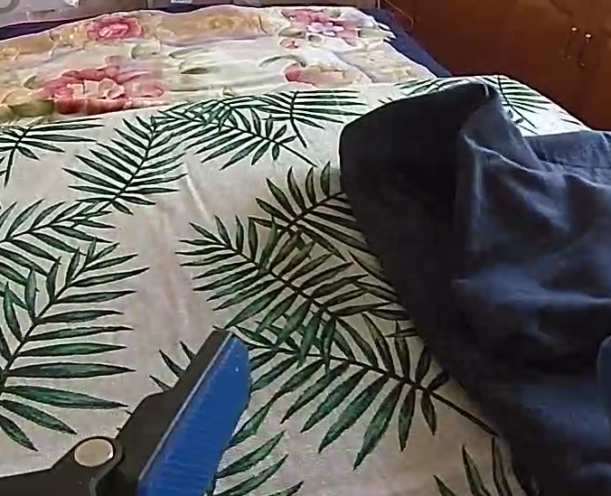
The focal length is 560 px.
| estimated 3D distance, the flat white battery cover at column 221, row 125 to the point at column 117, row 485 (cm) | Can't see any flat white battery cover. |
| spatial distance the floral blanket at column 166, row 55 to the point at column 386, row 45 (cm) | 55 |
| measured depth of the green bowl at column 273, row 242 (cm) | Not in view. |
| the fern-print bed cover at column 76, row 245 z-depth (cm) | 28 |
